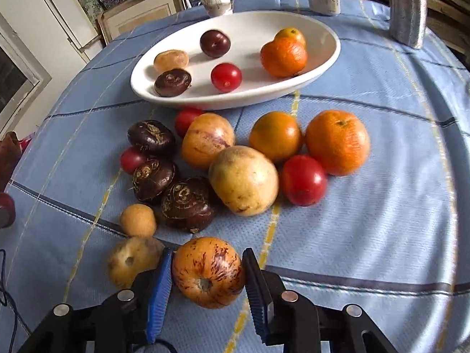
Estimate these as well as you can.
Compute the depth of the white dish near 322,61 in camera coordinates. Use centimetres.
about 16 centimetres
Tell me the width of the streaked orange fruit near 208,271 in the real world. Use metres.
about 0.04 metres
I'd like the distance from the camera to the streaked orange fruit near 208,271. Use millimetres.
about 104 millimetres
